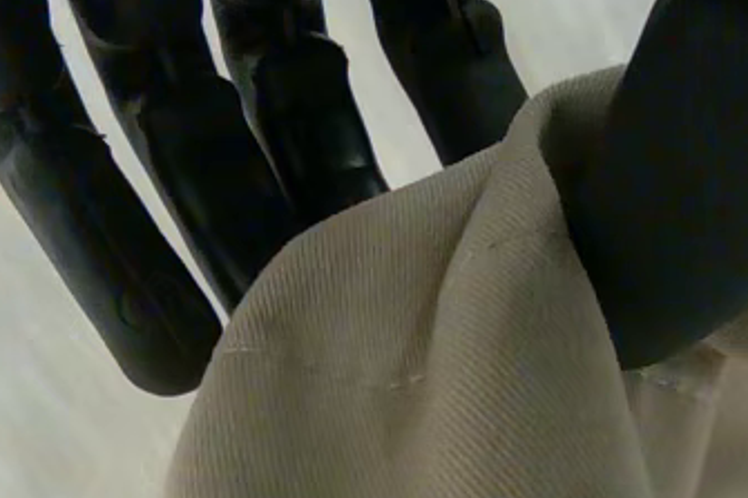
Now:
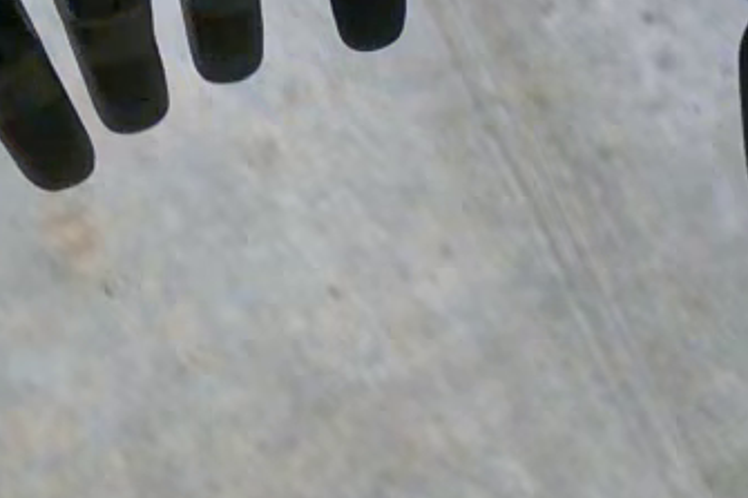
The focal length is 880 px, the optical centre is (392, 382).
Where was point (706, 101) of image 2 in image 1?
out of view
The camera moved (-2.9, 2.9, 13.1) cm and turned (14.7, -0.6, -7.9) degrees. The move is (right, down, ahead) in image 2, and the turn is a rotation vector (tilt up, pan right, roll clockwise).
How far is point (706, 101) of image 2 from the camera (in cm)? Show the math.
Same point in image 1: out of view, so can't triangulate
Depth by eye ≈ 53.1 cm
